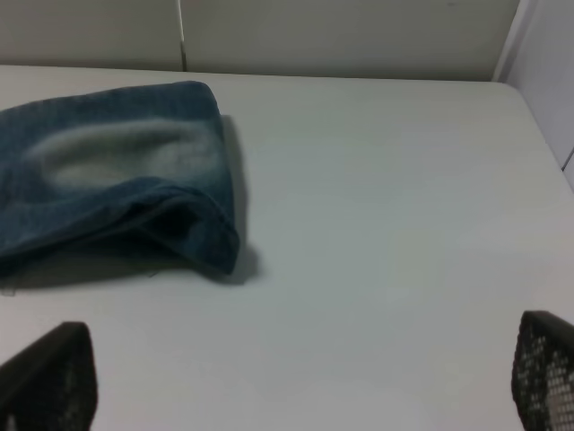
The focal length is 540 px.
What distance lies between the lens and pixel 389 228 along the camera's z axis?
518 mm

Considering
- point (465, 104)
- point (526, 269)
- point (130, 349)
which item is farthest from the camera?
point (465, 104)

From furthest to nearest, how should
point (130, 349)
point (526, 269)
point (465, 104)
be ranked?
1. point (465, 104)
2. point (526, 269)
3. point (130, 349)

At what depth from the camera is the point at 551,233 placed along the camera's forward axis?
52.6 cm

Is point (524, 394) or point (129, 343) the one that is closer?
point (524, 394)

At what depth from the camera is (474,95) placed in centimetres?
68.4

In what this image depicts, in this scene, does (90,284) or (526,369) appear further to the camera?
(90,284)

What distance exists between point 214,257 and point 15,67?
41.3 centimetres

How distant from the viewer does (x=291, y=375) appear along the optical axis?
1.344ft

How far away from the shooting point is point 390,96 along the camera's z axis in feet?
2.20

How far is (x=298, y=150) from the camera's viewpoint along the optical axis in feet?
1.94

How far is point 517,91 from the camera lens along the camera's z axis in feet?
2.32

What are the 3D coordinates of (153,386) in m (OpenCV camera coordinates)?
(-0.098, 0.122, 0.398)

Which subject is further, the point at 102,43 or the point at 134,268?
the point at 102,43

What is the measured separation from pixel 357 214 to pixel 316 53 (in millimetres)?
275

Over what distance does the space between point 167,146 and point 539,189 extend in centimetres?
37.9

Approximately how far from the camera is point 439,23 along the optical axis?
68.5 centimetres

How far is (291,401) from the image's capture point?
395mm

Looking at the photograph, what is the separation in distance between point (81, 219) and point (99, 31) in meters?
0.34

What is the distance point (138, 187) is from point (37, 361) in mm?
384

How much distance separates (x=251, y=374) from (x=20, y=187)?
10.15 inches

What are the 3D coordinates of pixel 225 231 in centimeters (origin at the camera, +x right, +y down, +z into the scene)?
(-5.2, 1.2, 44.8)

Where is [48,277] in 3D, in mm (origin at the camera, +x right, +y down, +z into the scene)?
(-200, 50, 458)
